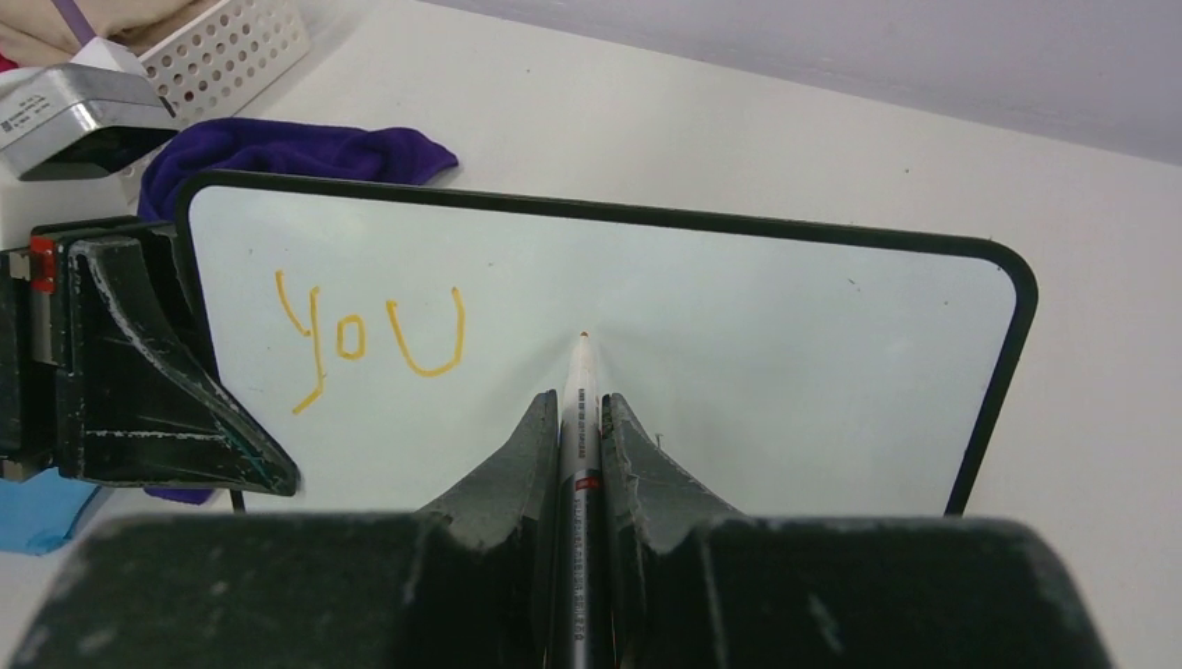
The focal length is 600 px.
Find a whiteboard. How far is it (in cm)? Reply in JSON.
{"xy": [806, 342], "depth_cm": 18.9}
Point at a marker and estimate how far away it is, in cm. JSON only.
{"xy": [580, 620], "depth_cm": 8.4}
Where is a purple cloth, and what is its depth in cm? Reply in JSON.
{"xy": [392, 156], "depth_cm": 46.8}
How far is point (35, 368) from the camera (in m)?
0.225
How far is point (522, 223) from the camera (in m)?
0.198
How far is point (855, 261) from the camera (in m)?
0.182
